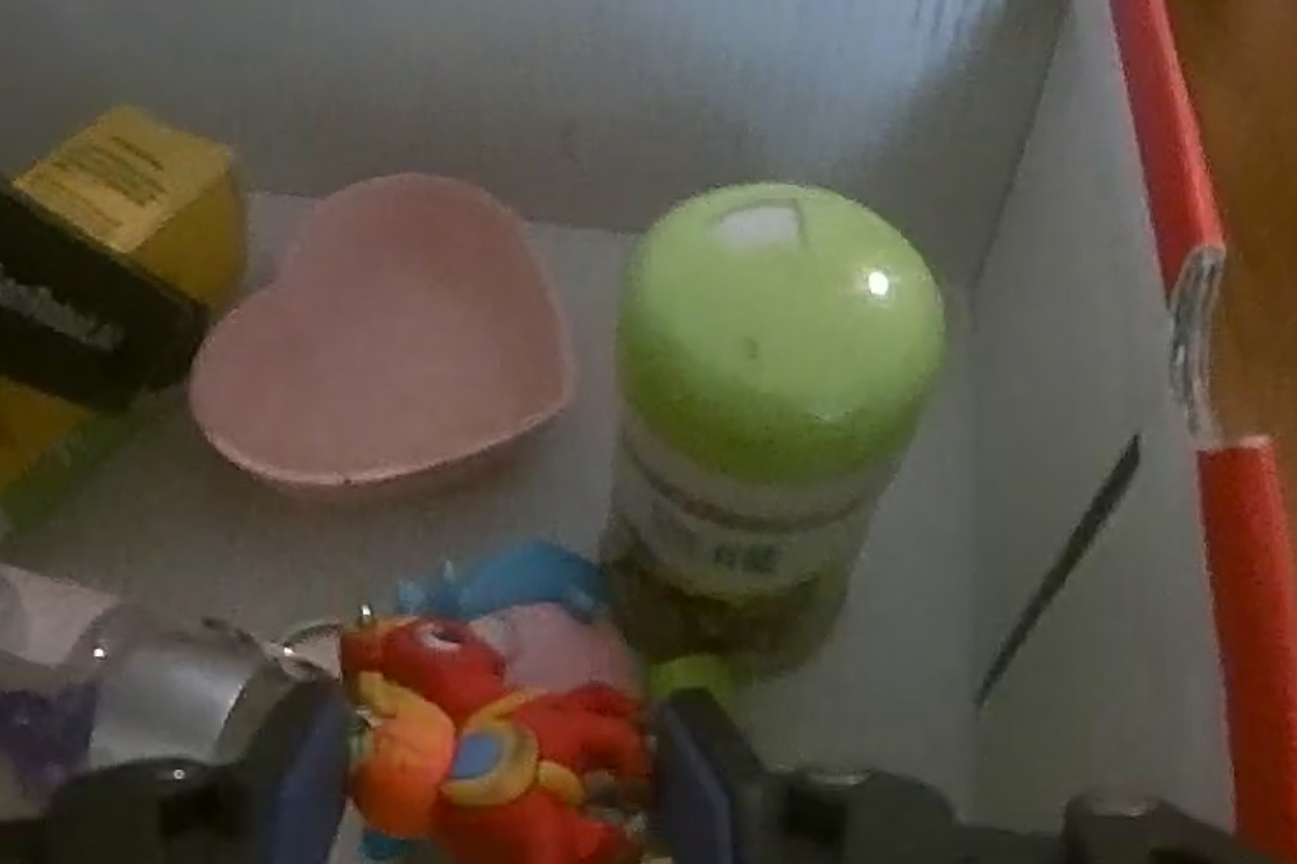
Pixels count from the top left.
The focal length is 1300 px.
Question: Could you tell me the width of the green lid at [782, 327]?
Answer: Around 4.4 cm, I'd say.

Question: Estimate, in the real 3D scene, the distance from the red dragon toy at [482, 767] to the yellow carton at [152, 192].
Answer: It's about 13.4 cm.

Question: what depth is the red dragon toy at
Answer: I'd estimate 13.7 cm.

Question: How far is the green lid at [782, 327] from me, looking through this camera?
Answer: About 16.3 cm from the camera.

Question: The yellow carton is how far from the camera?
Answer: About 22.7 cm.

